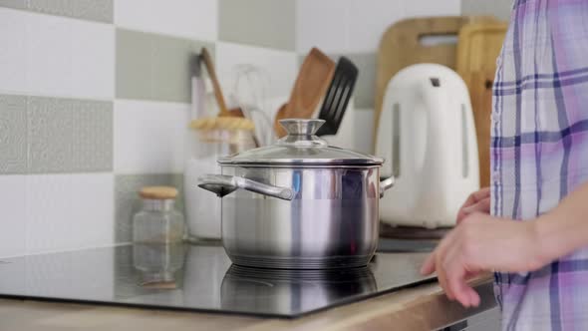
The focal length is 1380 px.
- the saucepan lid at <300, 151> overall length (meters): 0.20
- the stainless steel saucepan at <298, 203> width across (meters): 0.22
- the wooden spoon at <307, 89> depth estimate (meters): 2.24
- length estimate for the white electric kettle at <428, 148> (meters): 0.25
- the white electric kettle at <428, 148> depth value (meters): 2.16
- breadth of the glass storage jar at <157, 217> (meters): 0.08
- distant one of the glass storage jar at <157, 217>, the stainless steel saucepan at <298, 203>: glass storage jar
- depth order the saucepan lid at <300, 151> vs the black spatula at <338, 96> - farther: black spatula
